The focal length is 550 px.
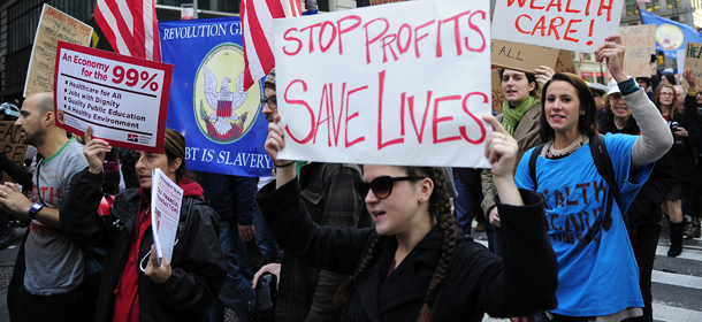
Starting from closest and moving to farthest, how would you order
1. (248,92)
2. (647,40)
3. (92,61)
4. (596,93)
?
(92,61)
(248,92)
(596,93)
(647,40)

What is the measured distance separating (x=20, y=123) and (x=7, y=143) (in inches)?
88.2

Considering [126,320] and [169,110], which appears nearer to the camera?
[126,320]

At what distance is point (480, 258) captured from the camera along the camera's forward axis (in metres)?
1.83

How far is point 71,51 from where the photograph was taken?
128 inches

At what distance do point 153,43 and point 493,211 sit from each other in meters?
3.29

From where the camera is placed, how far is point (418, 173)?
2023 millimetres

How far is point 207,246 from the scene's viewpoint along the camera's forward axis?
2.89 m

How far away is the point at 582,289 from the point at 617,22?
1.71 metres

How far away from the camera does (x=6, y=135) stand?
5461mm

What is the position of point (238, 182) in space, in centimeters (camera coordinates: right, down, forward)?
(-109, 21, 535)

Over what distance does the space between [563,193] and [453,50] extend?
160 cm

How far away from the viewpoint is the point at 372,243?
2.19 meters

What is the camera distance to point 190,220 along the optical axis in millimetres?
2912

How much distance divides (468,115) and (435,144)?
0.14 m

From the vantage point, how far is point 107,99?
319cm

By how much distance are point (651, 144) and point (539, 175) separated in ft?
2.10

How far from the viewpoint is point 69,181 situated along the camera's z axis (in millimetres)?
3438

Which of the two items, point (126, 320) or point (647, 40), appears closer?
point (126, 320)

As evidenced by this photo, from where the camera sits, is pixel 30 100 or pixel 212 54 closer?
pixel 30 100

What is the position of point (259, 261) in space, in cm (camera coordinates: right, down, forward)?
(-114, 126, 685)

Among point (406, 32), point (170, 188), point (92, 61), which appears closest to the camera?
point (406, 32)

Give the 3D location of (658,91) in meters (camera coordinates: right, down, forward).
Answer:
(3.95, -0.89, 7.03)
